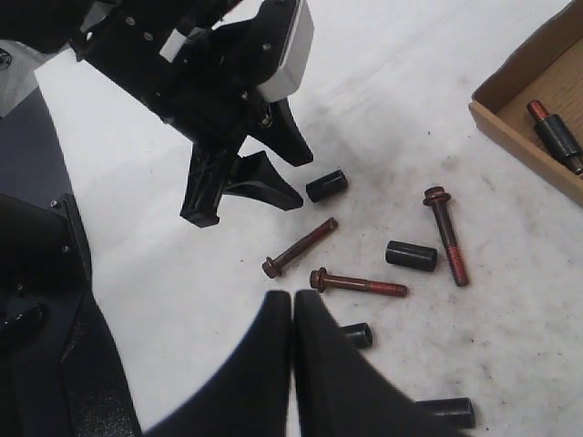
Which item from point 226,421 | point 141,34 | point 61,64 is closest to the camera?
point 226,421

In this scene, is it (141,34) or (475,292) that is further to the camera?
(475,292)

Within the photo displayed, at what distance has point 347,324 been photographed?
0.341 meters

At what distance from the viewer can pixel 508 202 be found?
1.055 ft

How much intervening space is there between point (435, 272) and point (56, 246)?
1.311 ft

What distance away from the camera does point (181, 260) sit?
43.4 centimetres

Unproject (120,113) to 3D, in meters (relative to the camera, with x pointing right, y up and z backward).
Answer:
(-0.213, 0.105, -0.561)

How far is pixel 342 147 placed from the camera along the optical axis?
0.400 metres

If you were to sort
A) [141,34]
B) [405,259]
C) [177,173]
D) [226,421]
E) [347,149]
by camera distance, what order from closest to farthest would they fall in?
[226,421] < [141,34] < [405,259] < [347,149] < [177,173]

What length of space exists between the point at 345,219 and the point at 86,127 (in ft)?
1.284

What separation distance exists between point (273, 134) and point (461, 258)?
0.170m

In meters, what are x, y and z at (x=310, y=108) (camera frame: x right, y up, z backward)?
(0.018, 0.086, -0.432)

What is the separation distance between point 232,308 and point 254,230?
7.1cm

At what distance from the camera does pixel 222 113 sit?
29.3cm

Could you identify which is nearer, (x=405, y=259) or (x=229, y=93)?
(x=229, y=93)

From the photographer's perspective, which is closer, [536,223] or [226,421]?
[226,421]

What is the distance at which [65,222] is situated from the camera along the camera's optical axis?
0.514m

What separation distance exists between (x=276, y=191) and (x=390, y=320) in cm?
12.7

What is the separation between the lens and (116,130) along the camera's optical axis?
553mm

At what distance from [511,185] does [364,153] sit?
0.386 feet

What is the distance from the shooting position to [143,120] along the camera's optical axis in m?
0.536

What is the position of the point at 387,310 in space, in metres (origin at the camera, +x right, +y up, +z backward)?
(0.071, -0.084, -0.332)

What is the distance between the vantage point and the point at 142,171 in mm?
505
